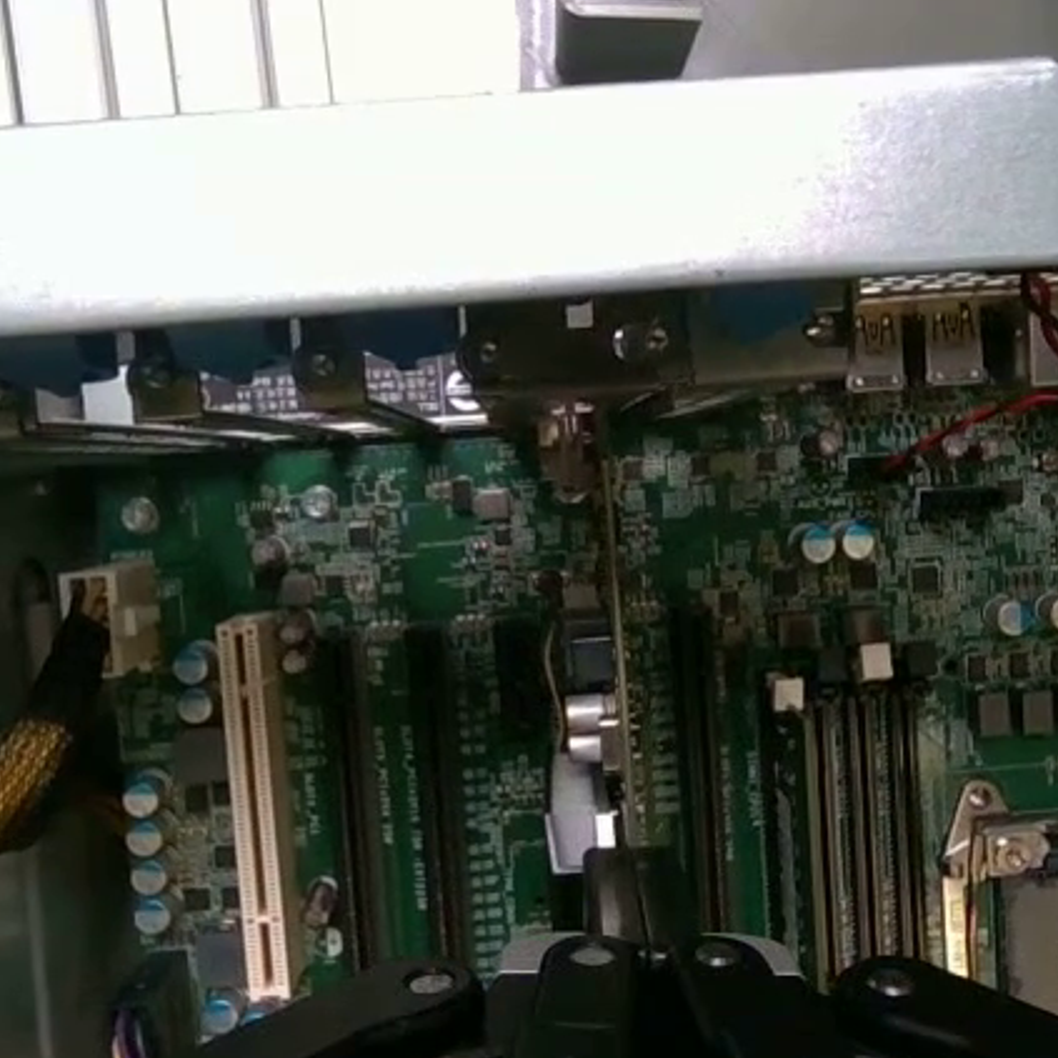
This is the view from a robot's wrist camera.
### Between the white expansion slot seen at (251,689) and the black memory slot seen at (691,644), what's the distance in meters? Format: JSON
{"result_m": 0.099}

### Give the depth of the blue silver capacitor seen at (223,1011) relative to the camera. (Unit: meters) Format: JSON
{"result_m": 0.226}

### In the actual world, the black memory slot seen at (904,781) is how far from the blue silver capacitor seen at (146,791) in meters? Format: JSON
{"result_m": 0.177}

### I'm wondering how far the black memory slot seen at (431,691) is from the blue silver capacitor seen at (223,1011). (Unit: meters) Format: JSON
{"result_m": 0.088}

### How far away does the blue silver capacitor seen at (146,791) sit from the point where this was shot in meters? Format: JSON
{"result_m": 0.223}

